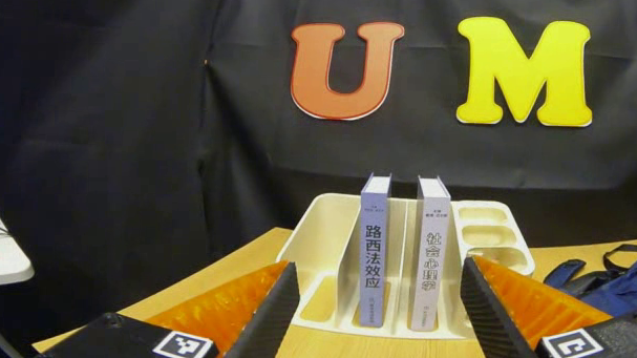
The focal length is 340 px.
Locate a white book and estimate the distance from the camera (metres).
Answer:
[430,253], 0.385 metres

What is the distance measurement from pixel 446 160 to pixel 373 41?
0.379 meters

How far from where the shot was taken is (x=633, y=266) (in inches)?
13.83

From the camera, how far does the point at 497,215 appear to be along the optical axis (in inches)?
19.58

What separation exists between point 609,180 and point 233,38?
1.080 m

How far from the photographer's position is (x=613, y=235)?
59.1 centimetres

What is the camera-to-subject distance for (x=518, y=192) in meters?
0.666

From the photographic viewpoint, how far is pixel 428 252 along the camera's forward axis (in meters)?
0.385

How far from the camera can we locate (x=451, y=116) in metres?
0.713

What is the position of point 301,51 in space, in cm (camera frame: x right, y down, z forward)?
(-5.4, -36.9, 80.8)

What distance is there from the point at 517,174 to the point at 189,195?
0.854 m

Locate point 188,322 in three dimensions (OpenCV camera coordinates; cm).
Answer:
(-4.6, 5.6, 9.8)

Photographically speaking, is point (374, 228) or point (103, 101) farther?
point (103, 101)

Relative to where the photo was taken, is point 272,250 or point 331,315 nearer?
point 331,315

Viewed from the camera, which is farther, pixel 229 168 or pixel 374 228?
pixel 229 168

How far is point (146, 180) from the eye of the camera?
79.4 cm

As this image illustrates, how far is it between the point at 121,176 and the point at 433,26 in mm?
893

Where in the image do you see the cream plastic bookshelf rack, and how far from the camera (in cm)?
(328,244), 61.7 cm

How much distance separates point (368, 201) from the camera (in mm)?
392

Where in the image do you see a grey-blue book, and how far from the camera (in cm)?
[373, 250], 40.9 cm
